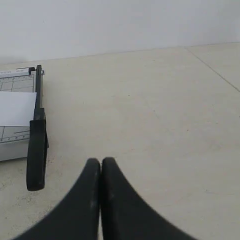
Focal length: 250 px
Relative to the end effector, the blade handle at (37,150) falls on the left.
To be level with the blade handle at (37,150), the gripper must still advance 14.5 cm.
